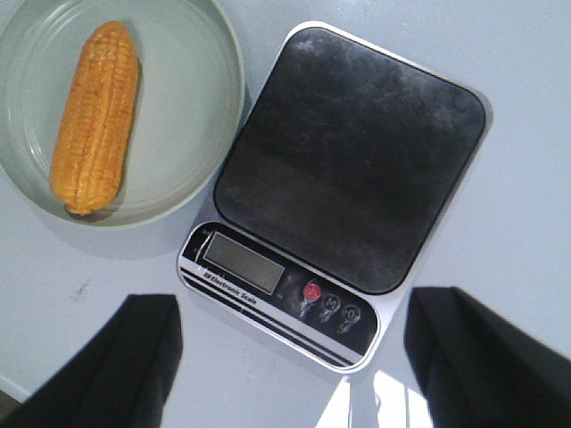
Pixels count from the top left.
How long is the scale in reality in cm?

Somewhere around 19.8 cm.

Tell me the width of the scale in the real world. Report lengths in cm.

I'd say 13.6 cm.

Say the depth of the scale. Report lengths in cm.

It's about 28.1 cm away.

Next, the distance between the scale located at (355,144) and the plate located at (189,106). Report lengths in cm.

Around 13.1 cm.

